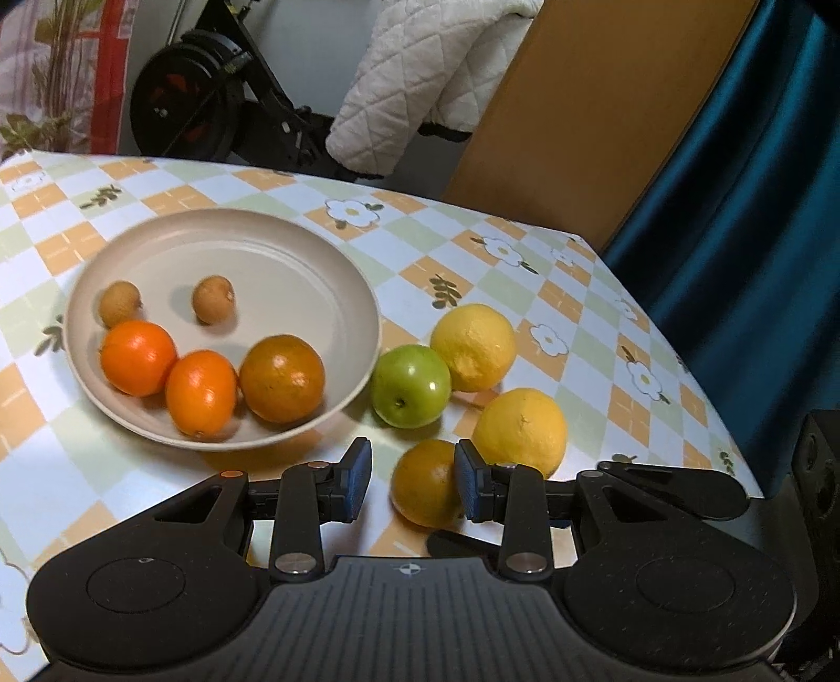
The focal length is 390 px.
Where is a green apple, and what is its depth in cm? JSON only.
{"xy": [409, 384], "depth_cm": 20.4}
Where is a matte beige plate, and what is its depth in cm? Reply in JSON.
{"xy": [293, 283], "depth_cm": 26.5}
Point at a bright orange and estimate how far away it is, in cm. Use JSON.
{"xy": [138, 353], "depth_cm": 15.3}
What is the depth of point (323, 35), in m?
0.919
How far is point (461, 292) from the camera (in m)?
0.350
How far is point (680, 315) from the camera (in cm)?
54.9
